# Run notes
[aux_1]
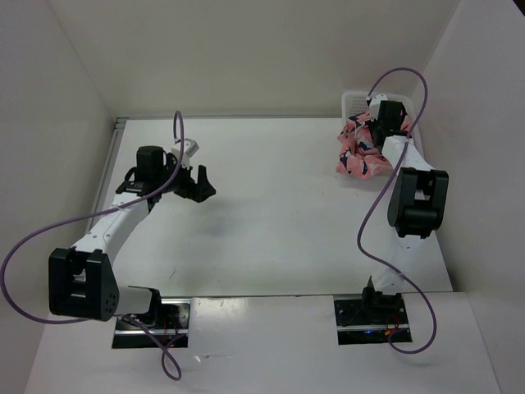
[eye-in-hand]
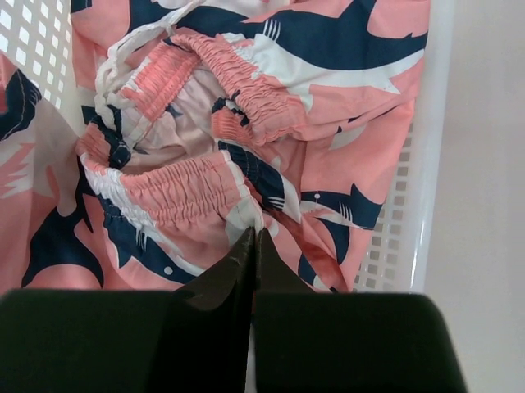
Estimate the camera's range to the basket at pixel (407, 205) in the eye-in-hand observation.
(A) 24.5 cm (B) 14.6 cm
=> (A)
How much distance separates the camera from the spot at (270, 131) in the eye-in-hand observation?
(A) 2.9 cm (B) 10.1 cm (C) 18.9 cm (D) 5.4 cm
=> (C)
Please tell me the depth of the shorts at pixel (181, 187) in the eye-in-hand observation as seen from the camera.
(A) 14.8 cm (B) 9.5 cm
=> (A)
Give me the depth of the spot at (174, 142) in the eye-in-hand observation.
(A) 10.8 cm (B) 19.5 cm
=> (B)
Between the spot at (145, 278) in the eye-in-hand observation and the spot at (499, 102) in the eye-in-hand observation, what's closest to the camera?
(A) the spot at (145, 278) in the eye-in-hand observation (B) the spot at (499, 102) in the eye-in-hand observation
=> (A)
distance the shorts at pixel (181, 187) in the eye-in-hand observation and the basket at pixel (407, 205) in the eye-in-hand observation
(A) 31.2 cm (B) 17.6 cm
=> (B)
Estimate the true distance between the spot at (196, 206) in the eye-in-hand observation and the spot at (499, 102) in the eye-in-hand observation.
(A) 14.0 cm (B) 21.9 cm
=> (B)
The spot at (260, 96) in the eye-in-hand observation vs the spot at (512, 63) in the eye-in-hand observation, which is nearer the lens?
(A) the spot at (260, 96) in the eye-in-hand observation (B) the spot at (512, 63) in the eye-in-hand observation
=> (A)
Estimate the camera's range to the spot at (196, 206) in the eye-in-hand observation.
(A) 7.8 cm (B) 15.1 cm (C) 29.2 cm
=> (B)
